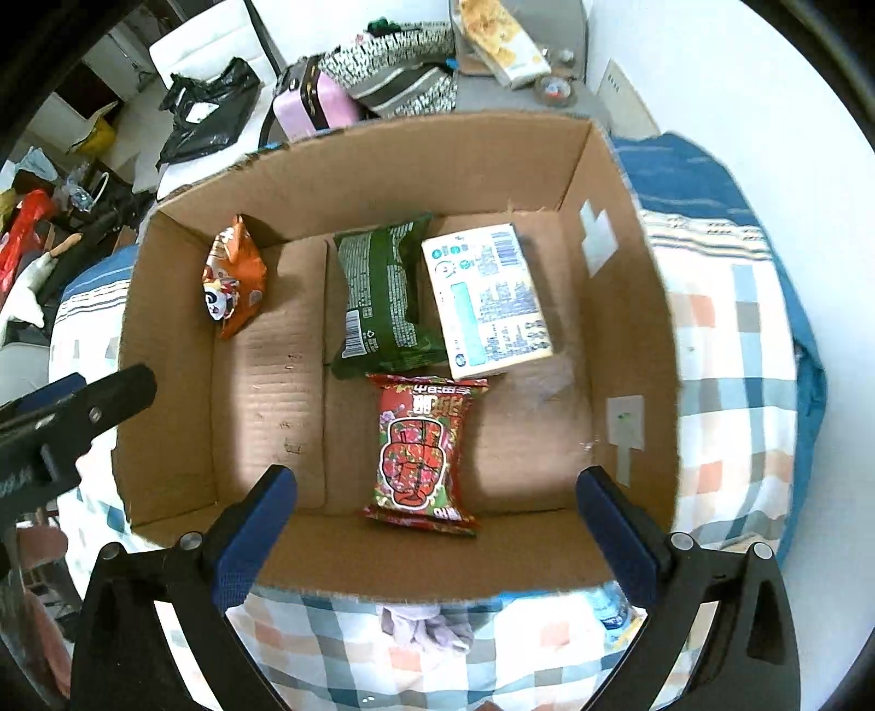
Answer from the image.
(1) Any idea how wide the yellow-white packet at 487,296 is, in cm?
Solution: Just about 6.1 centimeters.
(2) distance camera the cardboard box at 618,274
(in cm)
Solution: Estimated at 17.1 centimeters.
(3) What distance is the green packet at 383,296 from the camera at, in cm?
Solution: It's roughly 20.9 centimeters from the lens.
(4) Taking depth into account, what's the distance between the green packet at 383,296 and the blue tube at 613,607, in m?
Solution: Roughly 0.315 meters in a straight line.
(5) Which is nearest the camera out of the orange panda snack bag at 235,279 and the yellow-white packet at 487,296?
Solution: the yellow-white packet
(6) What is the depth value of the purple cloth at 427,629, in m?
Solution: I'd say 0.222 meters.
